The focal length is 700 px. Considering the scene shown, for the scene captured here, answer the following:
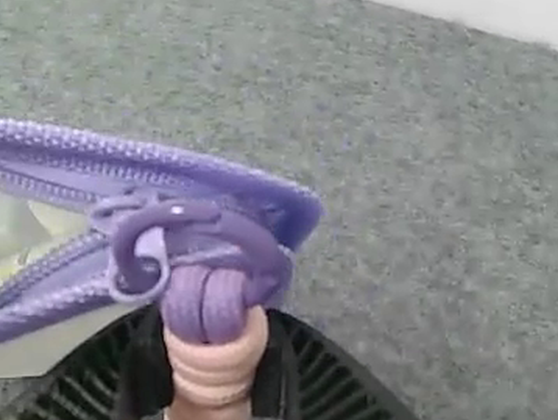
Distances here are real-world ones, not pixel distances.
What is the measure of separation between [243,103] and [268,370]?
307 mm

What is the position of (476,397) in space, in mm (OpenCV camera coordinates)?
(85, 80, 308)

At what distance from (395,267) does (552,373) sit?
0.273ft

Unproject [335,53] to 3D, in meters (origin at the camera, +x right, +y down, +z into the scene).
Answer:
(0.036, -0.100, 0.447)

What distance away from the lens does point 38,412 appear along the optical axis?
95mm

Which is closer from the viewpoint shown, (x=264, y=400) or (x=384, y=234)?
(x=264, y=400)

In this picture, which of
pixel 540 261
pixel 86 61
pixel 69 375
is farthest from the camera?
pixel 86 61

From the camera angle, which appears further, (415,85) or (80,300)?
(415,85)

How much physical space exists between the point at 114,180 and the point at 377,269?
245 millimetres

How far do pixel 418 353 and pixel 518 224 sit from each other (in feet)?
0.321

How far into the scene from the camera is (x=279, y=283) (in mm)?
119

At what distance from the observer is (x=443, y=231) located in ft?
1.192

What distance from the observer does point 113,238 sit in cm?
11.3

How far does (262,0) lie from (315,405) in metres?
0.412

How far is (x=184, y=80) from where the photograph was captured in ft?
1.389

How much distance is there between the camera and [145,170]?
114mm

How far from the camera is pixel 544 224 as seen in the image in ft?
1.215

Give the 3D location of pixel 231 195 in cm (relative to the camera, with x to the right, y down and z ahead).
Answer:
(-0.8, -0.2, 11.6)

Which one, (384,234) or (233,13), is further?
(233,13)

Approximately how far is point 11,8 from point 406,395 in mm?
347

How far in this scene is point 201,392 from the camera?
0.120 metres

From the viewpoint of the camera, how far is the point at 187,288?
0.112 meters

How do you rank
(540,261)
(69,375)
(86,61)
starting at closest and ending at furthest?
(69,375), (540,261), (86,61)
